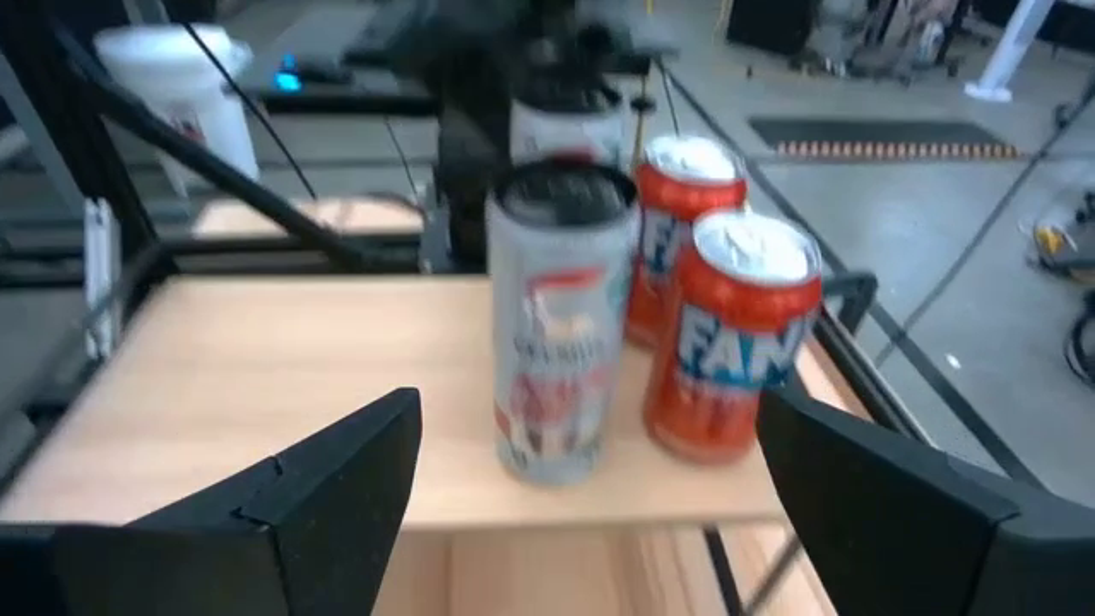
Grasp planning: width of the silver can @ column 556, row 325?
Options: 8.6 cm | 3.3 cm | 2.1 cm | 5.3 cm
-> 5.3 cm
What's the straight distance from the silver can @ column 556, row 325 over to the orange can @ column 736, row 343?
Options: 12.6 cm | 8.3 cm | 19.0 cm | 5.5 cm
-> 8.3 cm
